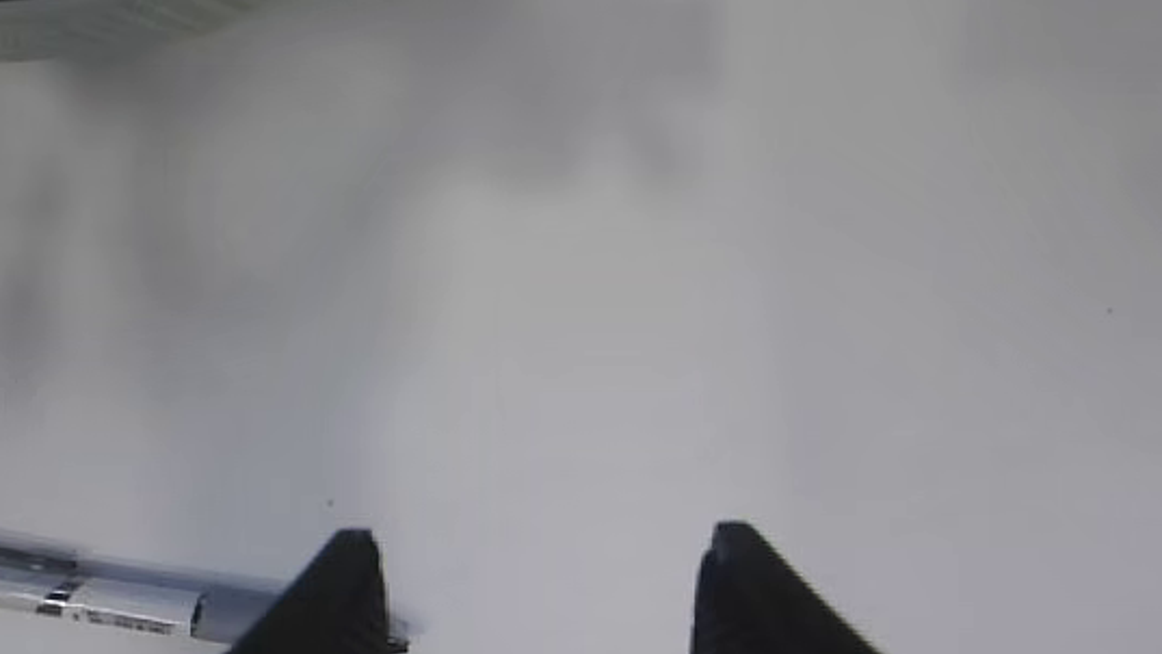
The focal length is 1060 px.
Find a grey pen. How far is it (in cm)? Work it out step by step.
Position in the image: (70, 590)
Endpoints: (59, 617), (69, 549)
Span in the image = √((69 - 59)² + (617 - 549)²) = 69 px
Actual span ≈ 1.8 cm
Distance from the camera = focal length × actual span / span in the image = 1060 × 1.8 / 69 = 27.7 cm
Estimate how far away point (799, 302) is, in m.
0.28
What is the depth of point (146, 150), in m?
0.28
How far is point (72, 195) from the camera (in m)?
0.28
